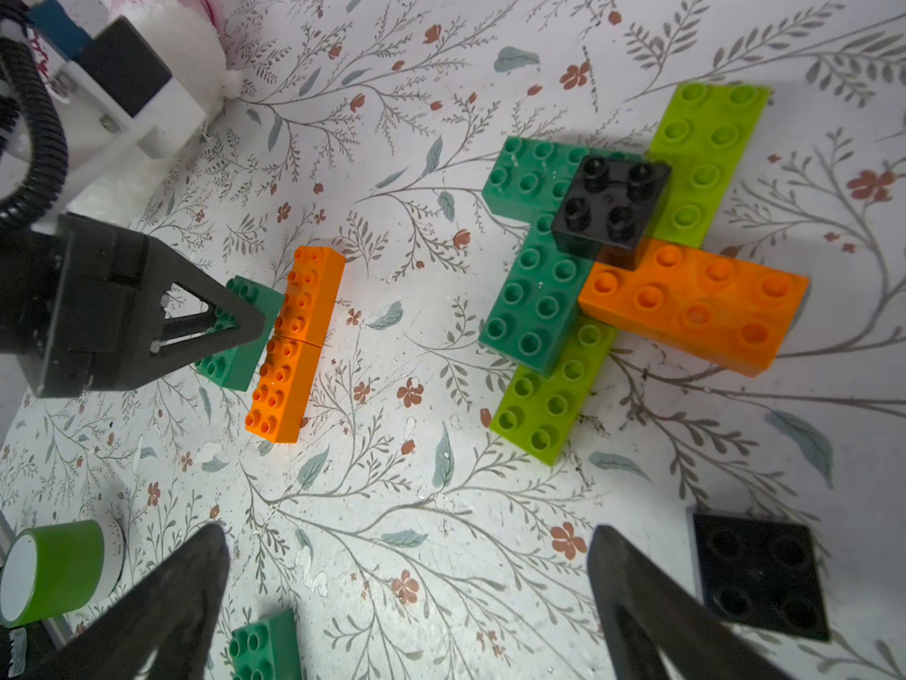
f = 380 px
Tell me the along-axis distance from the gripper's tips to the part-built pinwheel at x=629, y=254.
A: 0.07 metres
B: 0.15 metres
A
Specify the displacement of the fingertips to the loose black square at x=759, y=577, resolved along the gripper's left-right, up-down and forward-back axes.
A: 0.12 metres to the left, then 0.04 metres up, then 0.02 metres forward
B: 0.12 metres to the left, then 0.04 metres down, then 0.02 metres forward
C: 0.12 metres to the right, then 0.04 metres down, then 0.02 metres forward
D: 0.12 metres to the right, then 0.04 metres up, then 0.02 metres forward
C
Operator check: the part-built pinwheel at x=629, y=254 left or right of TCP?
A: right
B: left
A
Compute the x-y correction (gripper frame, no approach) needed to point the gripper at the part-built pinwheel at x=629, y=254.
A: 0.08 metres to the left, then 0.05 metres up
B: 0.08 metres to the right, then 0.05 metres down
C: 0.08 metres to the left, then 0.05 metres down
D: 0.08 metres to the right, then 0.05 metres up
D
